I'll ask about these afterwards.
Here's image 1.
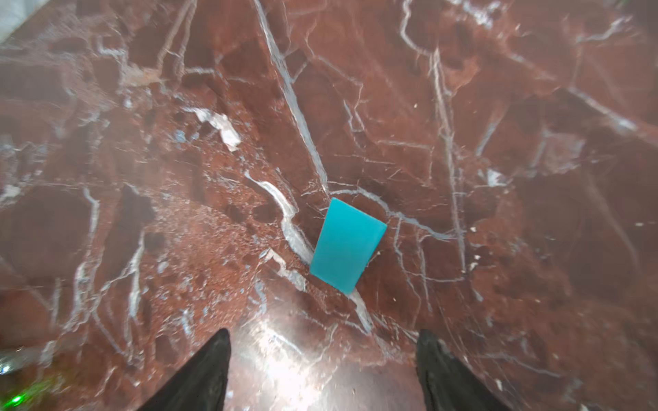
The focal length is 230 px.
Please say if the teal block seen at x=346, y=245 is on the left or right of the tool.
right
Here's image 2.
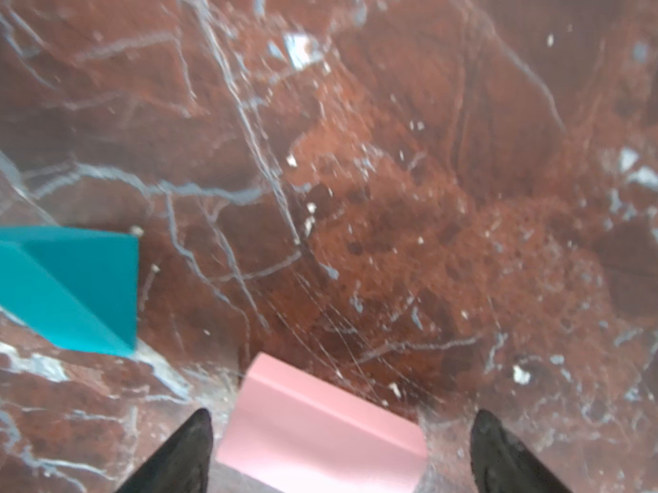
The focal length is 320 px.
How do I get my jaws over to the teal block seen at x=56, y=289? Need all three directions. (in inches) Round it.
left: 3, up: 2 and forward: 0
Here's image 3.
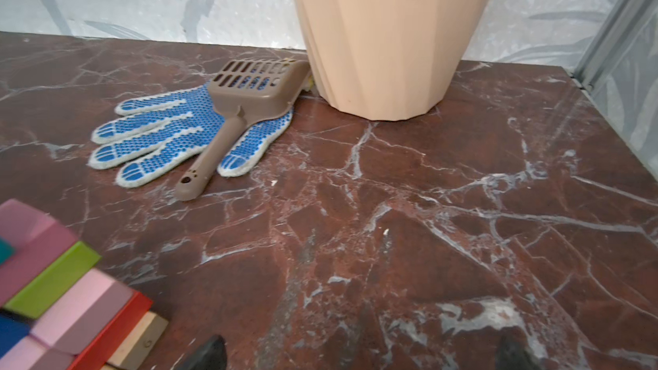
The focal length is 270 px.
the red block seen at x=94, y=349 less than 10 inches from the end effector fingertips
Yes
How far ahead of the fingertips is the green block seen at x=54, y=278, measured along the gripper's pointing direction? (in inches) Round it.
1
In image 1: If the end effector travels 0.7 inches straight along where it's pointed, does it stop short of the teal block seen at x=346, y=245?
Yes
